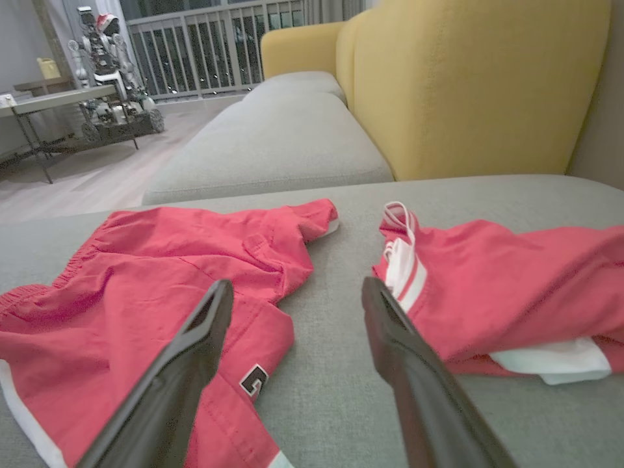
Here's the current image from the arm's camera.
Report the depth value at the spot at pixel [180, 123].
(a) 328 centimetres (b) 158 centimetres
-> a
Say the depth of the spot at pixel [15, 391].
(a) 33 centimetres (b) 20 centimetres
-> b
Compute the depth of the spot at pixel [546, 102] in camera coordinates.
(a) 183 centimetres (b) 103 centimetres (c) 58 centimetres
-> c
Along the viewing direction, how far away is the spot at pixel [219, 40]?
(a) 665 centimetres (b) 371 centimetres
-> b
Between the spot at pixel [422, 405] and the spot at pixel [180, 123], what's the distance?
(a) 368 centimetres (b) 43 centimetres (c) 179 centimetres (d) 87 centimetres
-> a
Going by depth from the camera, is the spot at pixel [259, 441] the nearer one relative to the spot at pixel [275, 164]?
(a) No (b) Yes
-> b
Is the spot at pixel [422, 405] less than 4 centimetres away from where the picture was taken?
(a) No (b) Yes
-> a
